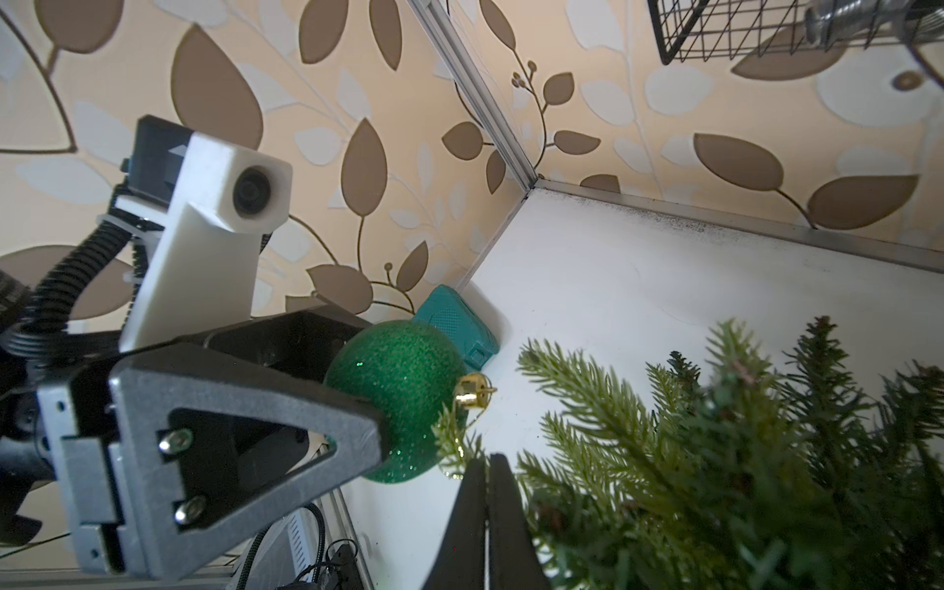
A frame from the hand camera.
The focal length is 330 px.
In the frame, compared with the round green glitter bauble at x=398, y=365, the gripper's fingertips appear lower.
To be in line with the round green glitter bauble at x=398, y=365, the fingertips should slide 3 cm to the left.
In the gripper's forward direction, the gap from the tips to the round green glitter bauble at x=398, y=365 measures 3 cm.
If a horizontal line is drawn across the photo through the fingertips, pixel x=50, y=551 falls below it.
